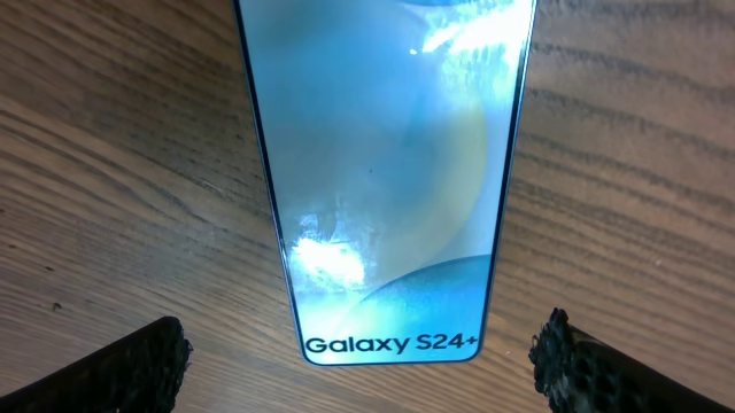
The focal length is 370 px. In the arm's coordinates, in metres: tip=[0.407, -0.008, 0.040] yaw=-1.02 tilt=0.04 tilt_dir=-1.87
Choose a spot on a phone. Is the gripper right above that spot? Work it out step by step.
Phone: pixel (386, 78)
Where the gripper would land: (363, 252)
Offset right in the picture ~ 0.006 m
Offset up in the picture ~ 0.058 m
Picture right, in the arm's axes = (cos(yaw), sin(yaw)) = (cos(-1.02), sin(-1.02)) = (0.523, -0.852)
Picture up, in the arm's axes = (-sin(yaw), cos(yaw)) = (0.852, 0.523)
Move = offset right * picture right + offset up * picture up = 0.006 * (0.523, -0.852) + 0.058 * (0.852, 0.523) = (0.053, 0.025) m
Goal = tip + move = (0.407, -0.008) + (0.053, 0.025) = (0.460, 0.017) m
Length of the move = sqrt(0.053**2 + 0.025**2) = 0.059 m
Lined up (within 0.02 m)? 0.059 >= 0.02, so no
